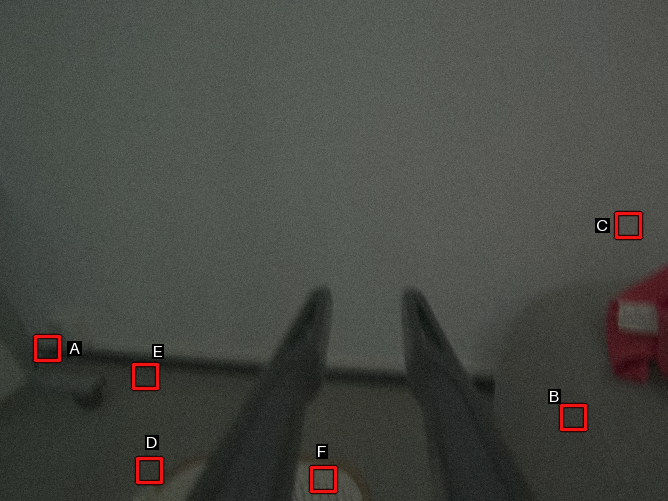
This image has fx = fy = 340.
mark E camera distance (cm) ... 89.4
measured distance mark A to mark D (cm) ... 57.4
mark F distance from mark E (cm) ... 63.5
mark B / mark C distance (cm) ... 38.0
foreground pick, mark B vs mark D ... mark B
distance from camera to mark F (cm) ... 45.6
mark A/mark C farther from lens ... mark A
